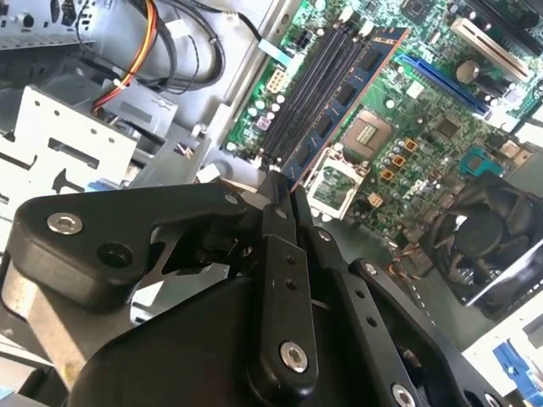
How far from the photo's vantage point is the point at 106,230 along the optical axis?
73mm

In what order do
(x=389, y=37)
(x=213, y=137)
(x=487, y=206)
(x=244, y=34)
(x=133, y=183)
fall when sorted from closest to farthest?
(x=389, y=37)
(x=133, y=183)
(x=487, y=206)
(x=244, y=34)
(x=213, y=137)

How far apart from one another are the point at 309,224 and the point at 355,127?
22.8cm

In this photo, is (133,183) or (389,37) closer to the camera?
(389,37)

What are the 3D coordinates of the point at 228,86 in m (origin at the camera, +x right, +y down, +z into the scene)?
(-0.041, -0.113, 0.325)

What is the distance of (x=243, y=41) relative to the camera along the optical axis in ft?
1.01

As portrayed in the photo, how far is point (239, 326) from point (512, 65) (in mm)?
350

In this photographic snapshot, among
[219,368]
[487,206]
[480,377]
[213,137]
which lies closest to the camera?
[219,368]

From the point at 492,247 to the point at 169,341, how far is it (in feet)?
0.92

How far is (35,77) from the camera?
226mm

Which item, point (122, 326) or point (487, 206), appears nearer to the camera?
point (122, 326)

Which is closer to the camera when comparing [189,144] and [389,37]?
[389,37]

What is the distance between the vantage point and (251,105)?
0.32m

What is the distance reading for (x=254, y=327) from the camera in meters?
0.07

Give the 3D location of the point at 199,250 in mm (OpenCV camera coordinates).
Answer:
(-23, 15, 109)

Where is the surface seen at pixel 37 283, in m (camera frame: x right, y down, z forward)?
(-0.045, 0.016, 0.064)

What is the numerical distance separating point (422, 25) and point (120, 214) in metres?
0.31

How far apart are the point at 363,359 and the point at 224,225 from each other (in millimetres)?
57

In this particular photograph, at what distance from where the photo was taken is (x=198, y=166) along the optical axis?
0.28 meters

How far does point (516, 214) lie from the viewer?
25.6cm

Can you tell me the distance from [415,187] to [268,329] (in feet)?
1.12

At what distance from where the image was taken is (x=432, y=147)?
1.125ft

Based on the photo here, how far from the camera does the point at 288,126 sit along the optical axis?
1.066ft
